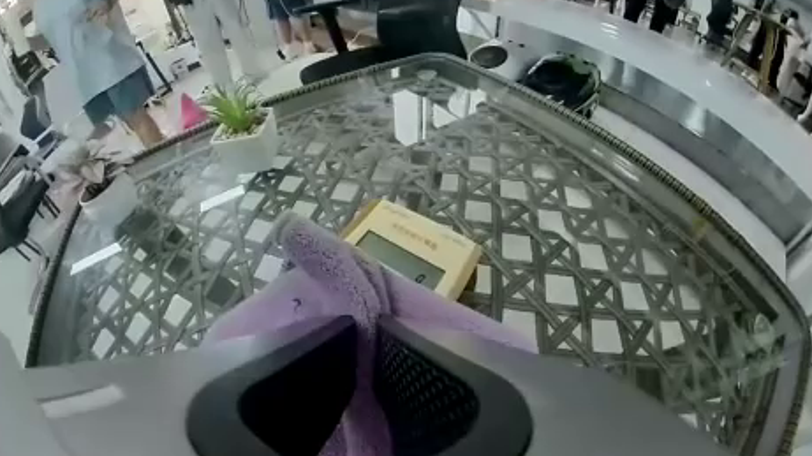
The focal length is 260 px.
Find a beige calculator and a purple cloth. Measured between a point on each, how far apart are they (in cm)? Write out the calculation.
Beige calculator: pixel (413, 249), depth ≈ 15.6 cm
Purple cloth: pixel (333, 294), depth ≈ 11.8 cm
Gap across the image ≈ 4.5 cm
Depth gap = 15.6 - 11.8 = 3.8 cm
Straight-line distance = sqrt(gap across the image^2 + depth gap^2) = sqrt(4.5^2 + 3.8^2) = 5.9 cm
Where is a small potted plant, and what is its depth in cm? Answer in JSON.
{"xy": [235, 115], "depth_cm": 22.3}
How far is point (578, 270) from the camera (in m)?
0.156
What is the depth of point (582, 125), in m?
0.251
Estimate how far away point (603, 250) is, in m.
0.161
